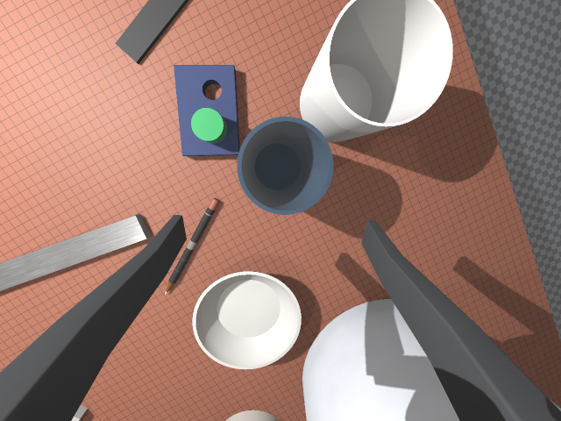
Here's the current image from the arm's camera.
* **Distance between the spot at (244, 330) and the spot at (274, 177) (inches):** 7.1 in
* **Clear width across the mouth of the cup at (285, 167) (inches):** 2.4 in
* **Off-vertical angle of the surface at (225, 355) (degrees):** 30°
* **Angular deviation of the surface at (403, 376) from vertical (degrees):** 1°
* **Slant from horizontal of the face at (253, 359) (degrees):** 60°
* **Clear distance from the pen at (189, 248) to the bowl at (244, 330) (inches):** 1.5 in
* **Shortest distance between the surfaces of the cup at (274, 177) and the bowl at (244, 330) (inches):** 3.0 in
